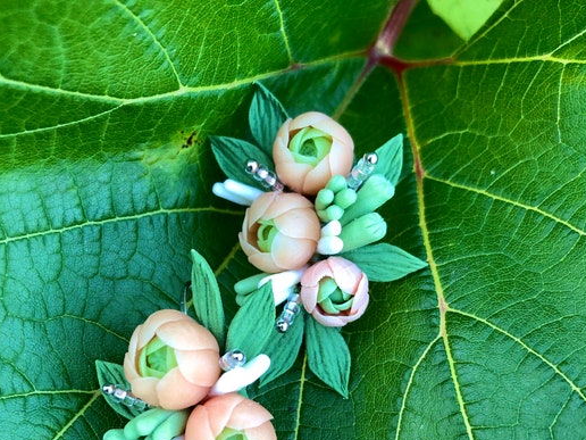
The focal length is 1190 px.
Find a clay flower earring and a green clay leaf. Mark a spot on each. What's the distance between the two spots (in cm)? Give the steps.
Clay flower earring: pixel (202, 432), depth ≈ 16.3 cm
Green clay leaf: pixel (207, 298), depth ≈ 17.1 cm
Difference across the image ≈ 1.9 cm
Depth difference = 17.1 - 16.3 = 0.8 cm
Total distance = √(difference across the image² + depth difference²) = √(1.9² + 0.8²) = 2.1 cm
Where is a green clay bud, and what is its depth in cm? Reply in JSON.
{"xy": [369, 198], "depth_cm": 17.8}
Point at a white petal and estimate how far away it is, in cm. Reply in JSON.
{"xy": [241, 376], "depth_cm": 16.8}
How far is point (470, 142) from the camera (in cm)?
19.7
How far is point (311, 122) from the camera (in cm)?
17.5
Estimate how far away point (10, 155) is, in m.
0.18
